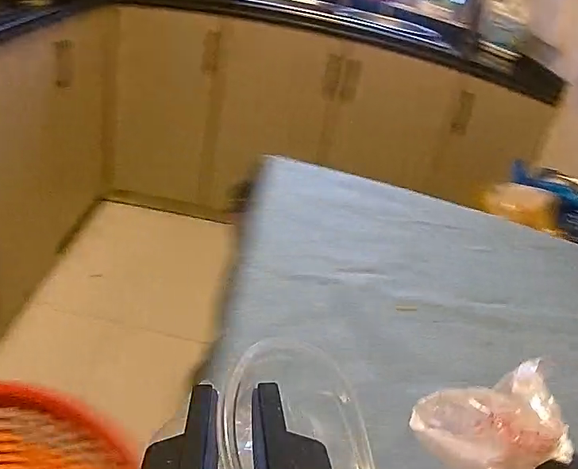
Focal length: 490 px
> Range to the spot at (431, 464)? [cm] Roughly is fine.
Approx. 29 cm
> For this photo, is the spot at (336, 422) or the spot at (109, 352) closer to the camera?
The spot at (336, 422)
> Under 90 cm from the camera, the spot at (495, 367)?
Yes
> Need depth of the spot at (83, 207) from the camera. [cm] Roughly is fine.
Approx. 150 cm
